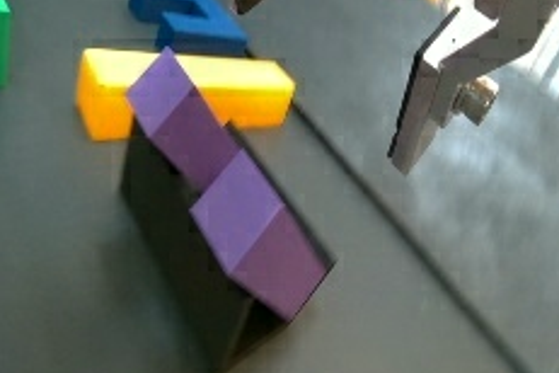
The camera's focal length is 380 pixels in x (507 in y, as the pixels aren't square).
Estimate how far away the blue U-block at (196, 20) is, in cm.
42.6
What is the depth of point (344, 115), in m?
0.437
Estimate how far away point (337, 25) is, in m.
0.487
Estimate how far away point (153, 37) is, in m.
0.420
